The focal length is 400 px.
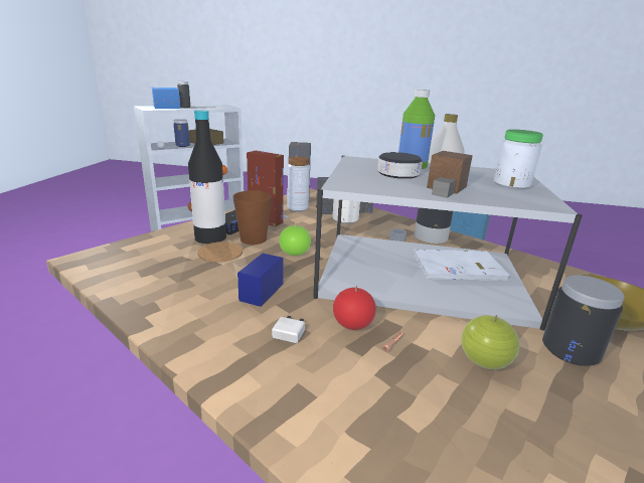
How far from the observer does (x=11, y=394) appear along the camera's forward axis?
1364mm

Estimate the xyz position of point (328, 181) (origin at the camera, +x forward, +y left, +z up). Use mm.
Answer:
(727, -12, 108)

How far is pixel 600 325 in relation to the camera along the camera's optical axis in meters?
0.581

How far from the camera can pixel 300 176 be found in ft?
3.769

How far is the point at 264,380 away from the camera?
56.0 cm

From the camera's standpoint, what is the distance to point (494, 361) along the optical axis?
0.569 m

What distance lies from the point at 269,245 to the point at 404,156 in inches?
15.14

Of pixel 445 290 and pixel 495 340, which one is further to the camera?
pixel 445 290

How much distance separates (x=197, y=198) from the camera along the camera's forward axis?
3.016 ft

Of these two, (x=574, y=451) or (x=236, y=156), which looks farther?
(x=236, y=156)

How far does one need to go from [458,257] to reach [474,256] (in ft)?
0.132

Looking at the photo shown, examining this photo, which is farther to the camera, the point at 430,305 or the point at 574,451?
the point at 430,305

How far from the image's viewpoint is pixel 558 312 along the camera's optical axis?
618 millimetres

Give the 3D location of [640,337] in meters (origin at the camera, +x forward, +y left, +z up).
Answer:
(0.693, -0.549, -0.166)

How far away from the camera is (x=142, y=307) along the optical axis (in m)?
0.709

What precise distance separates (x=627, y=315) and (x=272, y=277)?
664mm

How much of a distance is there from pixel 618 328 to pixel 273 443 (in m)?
0.615
